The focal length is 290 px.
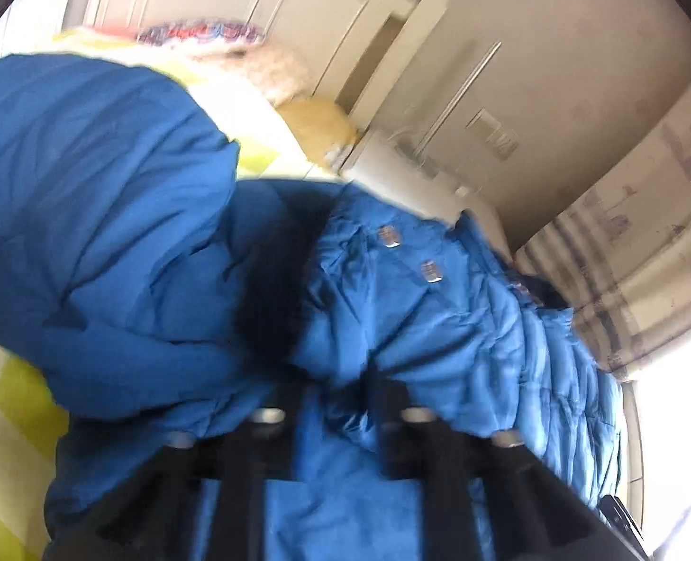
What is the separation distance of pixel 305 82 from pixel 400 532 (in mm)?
879

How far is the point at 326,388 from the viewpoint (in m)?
0.100

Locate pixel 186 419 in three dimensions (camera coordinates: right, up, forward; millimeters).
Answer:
(-52, -45, 78)

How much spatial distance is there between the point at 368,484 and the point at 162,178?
0.145m

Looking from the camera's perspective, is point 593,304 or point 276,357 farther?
point 593,304

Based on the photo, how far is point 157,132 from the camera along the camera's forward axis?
0.092 m

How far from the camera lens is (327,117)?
66.5 cm

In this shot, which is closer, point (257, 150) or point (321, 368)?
point (321, 368)

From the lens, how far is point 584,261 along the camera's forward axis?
0.582 metres

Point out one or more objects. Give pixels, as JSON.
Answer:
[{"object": "hood", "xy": [87, 223]}]

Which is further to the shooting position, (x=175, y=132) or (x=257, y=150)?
(x=257, y=150)

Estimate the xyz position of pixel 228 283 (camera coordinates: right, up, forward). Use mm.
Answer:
(-48, -1, 113)

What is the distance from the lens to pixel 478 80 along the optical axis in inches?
24.77

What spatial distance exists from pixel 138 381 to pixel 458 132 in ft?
3.044

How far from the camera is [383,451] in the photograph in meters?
0.066

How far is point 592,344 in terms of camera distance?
0.483m

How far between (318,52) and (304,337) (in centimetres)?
85.8

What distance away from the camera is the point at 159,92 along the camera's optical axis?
0.100 meters
